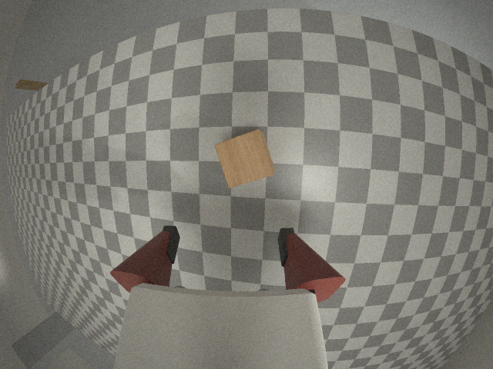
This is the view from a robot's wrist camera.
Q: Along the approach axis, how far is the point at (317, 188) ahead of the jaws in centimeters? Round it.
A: 5 centimeters
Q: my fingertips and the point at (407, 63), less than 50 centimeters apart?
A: yes
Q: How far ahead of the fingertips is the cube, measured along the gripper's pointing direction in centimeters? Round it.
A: 5 centimeters
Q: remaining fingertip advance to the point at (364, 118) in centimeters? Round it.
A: 7 centimeters
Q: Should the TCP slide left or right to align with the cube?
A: right
